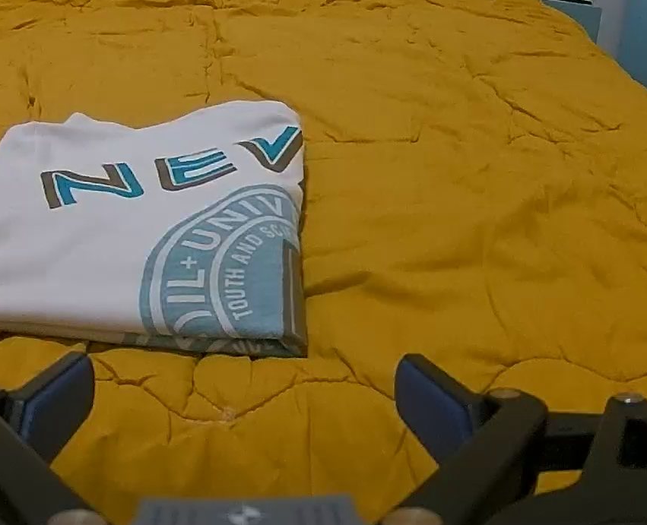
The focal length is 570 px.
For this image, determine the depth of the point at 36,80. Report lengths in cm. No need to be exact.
69 centimeters

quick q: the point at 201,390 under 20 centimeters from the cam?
no

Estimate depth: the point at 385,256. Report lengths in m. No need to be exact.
0.35 meters

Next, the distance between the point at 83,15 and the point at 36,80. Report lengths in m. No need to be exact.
0.52 meters

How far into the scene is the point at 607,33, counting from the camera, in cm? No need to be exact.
203 centimeters

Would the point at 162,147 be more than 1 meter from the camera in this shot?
no

